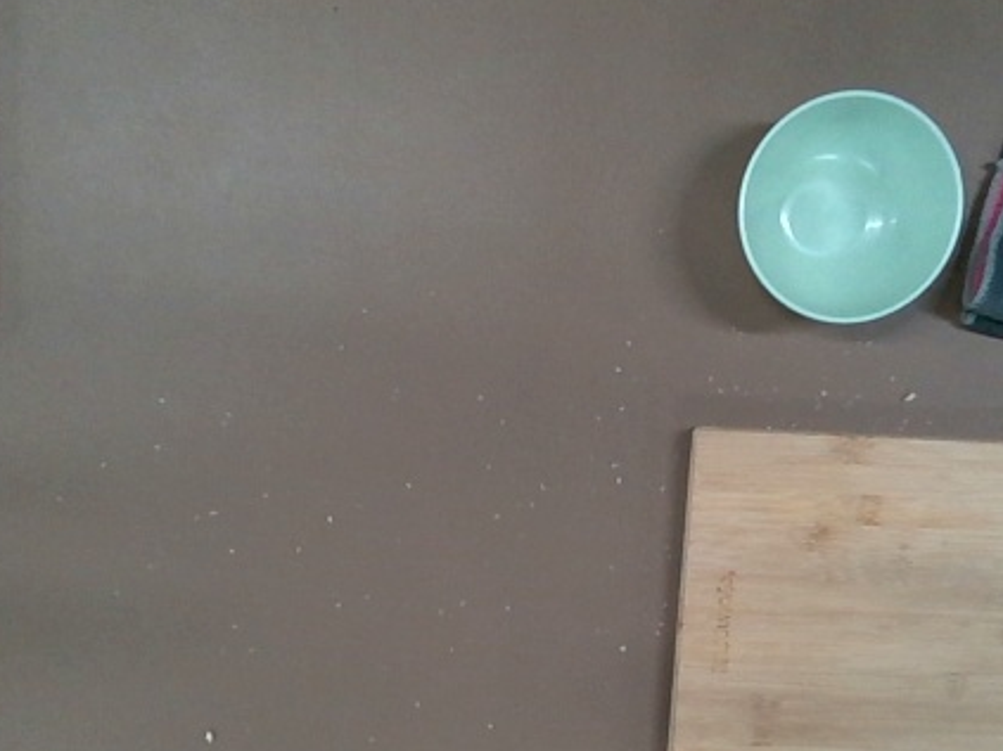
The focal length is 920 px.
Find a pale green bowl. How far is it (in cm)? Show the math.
Position in the image: (850, 209)
Endpoints: (852, 91), (852, 321)
Span in pixels = 321 - 91 = 230 px
Actual span ≈ 12.0 cm
Distance = focal length · actual span / span in pixels = 920 · 12.0 / 230 = 48.0 cm
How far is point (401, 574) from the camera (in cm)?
58.6
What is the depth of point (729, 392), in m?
0.558
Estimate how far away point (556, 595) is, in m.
0.586
